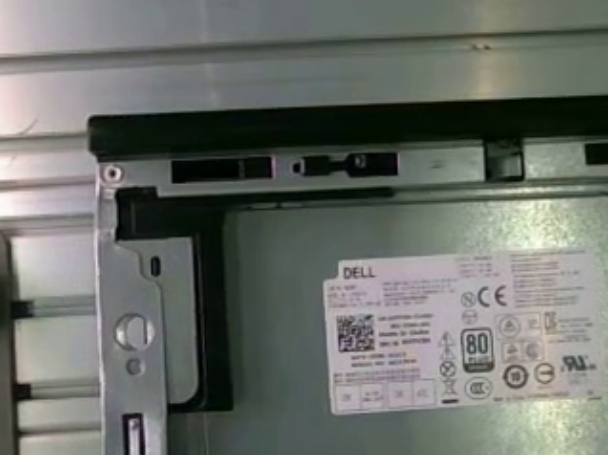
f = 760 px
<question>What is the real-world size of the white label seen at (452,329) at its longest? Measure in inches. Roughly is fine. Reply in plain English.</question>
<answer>The estimate for the length of the white label seen at (452,329) is 3 in.</answer>
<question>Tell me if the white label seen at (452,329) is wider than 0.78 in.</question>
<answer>yes</answer>
